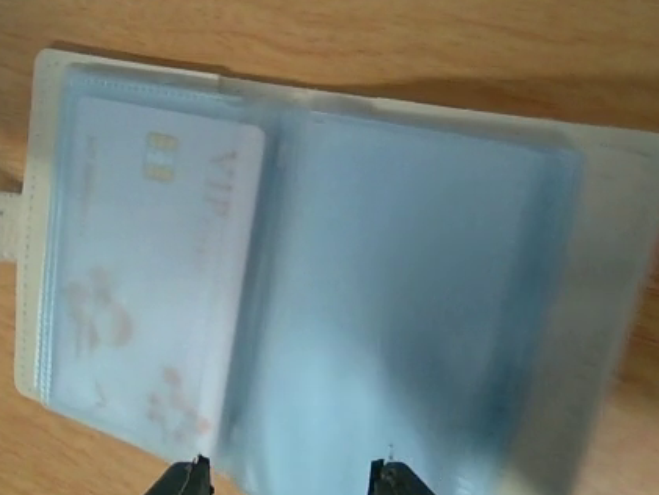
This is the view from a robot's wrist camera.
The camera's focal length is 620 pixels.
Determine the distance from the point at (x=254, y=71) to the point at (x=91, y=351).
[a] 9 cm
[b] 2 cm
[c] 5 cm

a

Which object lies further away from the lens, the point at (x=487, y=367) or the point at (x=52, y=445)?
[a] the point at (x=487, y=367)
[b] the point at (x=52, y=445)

b

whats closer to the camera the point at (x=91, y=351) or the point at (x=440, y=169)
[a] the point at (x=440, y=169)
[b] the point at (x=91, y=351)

a

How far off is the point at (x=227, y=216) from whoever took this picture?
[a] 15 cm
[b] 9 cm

a

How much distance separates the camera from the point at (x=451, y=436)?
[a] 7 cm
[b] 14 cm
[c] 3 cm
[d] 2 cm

b

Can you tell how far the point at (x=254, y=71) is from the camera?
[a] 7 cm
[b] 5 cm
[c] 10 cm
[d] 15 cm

d

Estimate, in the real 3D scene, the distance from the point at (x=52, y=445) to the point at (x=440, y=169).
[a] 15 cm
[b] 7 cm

a

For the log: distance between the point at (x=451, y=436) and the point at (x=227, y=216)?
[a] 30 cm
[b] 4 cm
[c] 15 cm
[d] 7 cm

d

